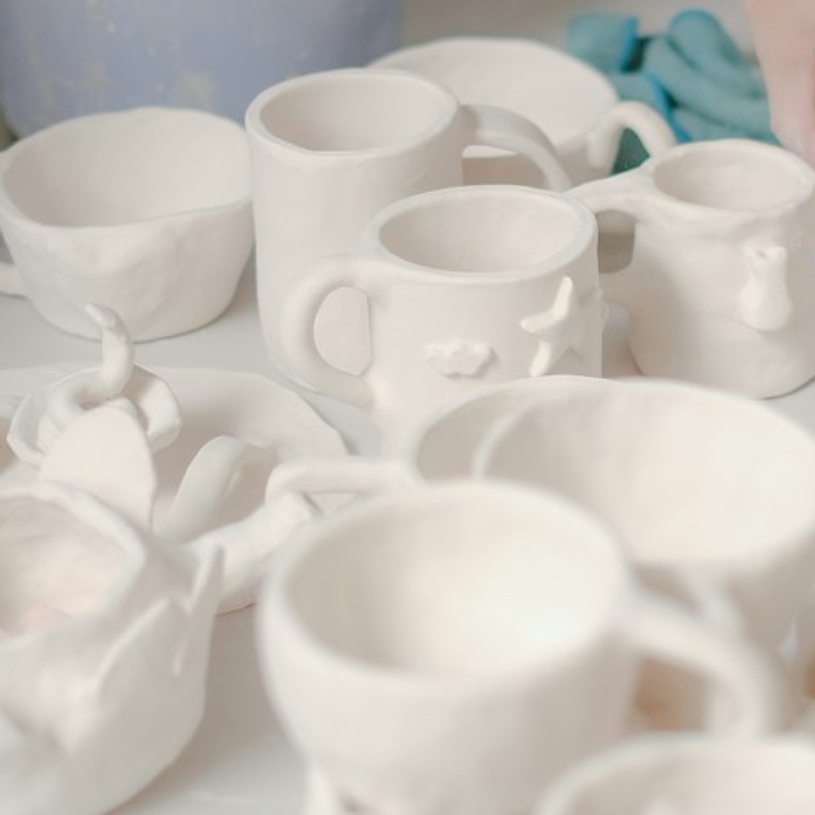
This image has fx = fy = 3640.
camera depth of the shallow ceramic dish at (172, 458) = 1.303 metres
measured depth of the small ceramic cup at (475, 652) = 1.004 metres
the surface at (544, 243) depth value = 1.283 metres
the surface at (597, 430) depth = 1.064 metres
